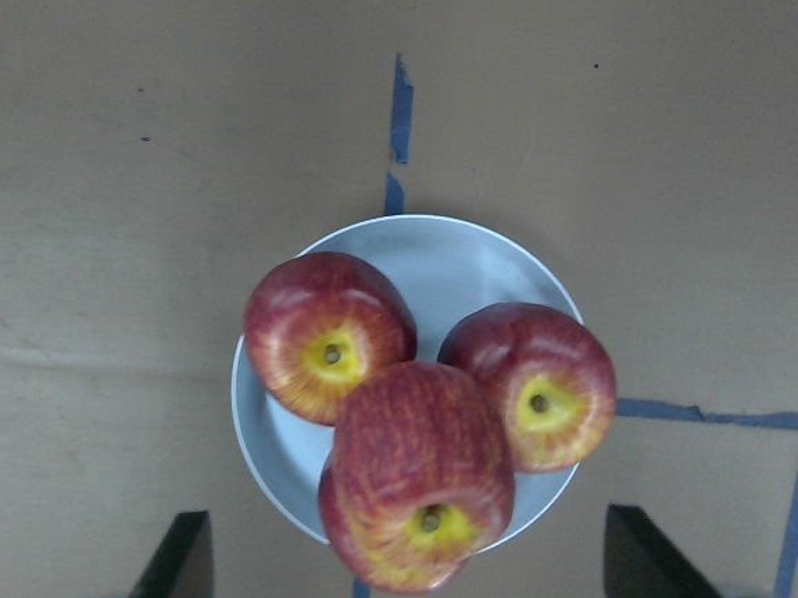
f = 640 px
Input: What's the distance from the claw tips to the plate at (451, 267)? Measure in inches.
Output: 7.2 inches from the fingertips.
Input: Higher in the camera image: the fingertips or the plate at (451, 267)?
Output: The plate at (451, 267) is higher in the camera image.
